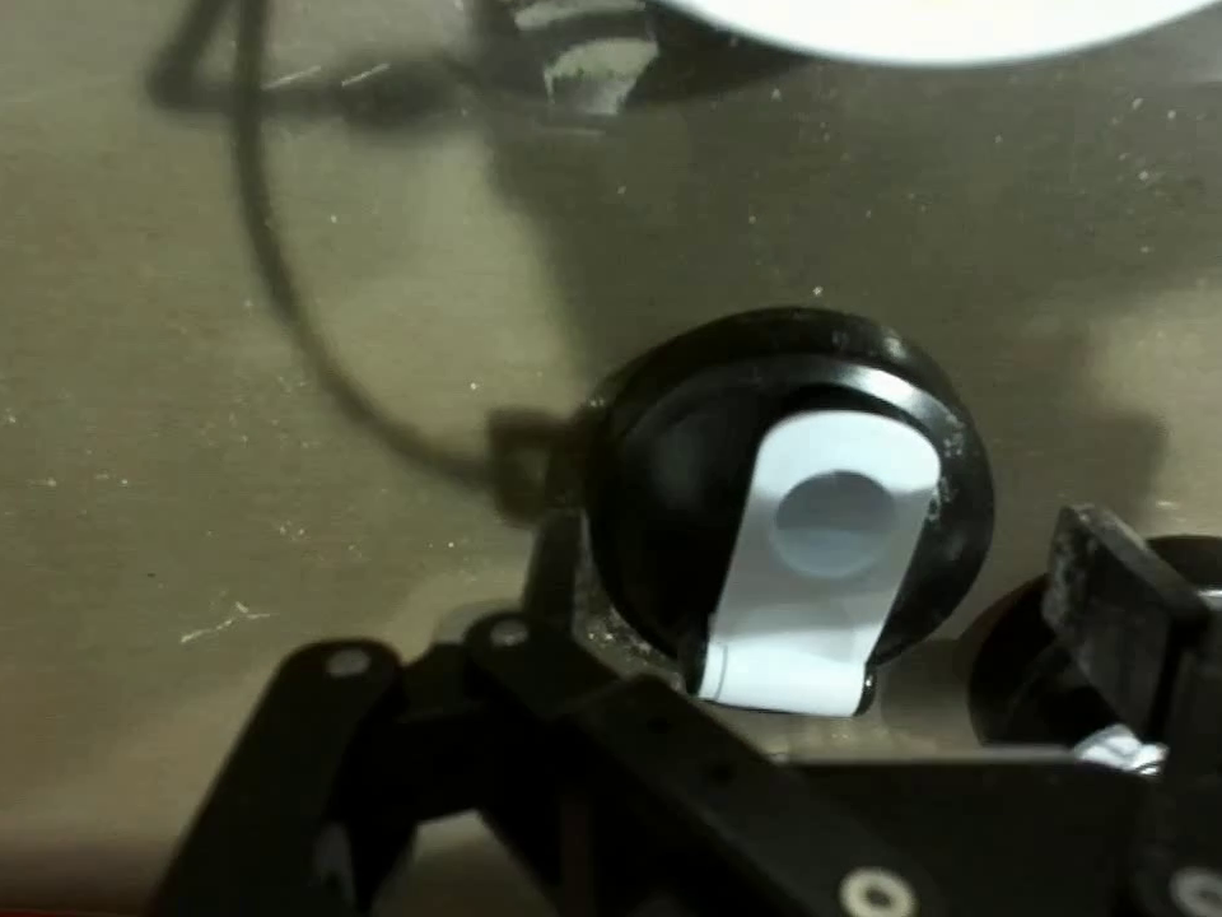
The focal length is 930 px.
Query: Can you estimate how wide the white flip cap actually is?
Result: ~3 centimetres.
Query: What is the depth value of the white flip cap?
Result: ~18 centimetres.
